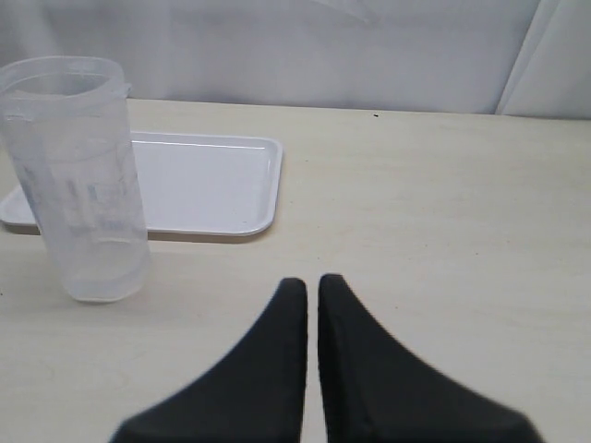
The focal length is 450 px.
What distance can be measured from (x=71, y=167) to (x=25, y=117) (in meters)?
0.04

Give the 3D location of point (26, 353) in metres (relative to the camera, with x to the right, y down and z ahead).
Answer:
(-0.193, 0.109, 0.332)

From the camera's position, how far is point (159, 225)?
1.499 ft

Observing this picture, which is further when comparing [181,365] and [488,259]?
[488,259]

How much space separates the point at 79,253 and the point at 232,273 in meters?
0.12

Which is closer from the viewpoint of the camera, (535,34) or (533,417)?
(533,417)

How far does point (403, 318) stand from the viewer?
37.0 centimetres

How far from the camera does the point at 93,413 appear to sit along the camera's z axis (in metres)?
0.30

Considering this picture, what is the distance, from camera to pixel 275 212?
1.584ft

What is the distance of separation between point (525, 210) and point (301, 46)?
374mm

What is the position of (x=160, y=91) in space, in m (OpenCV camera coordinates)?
(-0.210, -0.175, 0.716)

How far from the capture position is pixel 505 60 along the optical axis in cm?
66.4

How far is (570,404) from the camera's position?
314 mm

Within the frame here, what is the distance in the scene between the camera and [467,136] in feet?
2.14

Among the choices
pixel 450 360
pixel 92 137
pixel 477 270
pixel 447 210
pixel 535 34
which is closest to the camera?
pixel 92 137

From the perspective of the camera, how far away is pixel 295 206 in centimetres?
49.4

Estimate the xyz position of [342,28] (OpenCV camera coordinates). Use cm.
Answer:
(6.7, -24.8, 64.4)

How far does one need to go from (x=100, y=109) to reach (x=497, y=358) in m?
0.33

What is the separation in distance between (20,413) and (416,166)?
470 mm

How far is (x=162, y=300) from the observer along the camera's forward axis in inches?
14.88

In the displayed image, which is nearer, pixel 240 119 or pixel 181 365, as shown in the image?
pixel 181 365

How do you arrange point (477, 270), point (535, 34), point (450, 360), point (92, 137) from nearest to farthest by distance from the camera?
point (92, 137)
point (450, 360)
point (477, 270)
point (535, 34)

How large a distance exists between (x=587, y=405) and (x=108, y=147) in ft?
1.21
